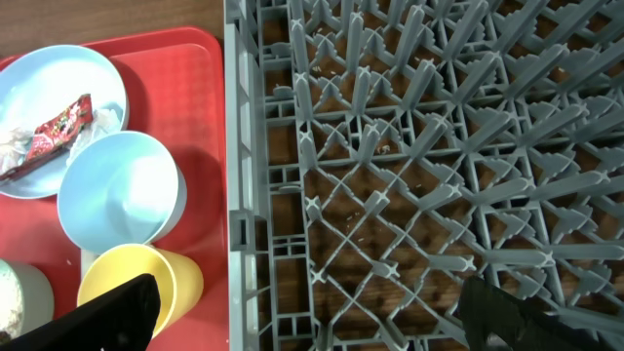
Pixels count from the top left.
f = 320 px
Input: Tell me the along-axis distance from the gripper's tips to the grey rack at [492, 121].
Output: 182 mm
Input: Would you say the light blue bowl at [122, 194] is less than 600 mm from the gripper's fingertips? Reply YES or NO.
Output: YES
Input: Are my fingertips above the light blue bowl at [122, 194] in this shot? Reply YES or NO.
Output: NO
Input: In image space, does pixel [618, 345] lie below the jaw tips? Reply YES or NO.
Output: YES
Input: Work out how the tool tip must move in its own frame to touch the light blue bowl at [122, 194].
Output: left 200 mm, down 87 mm and forward 223 mm
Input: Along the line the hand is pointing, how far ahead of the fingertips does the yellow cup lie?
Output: 140 mm
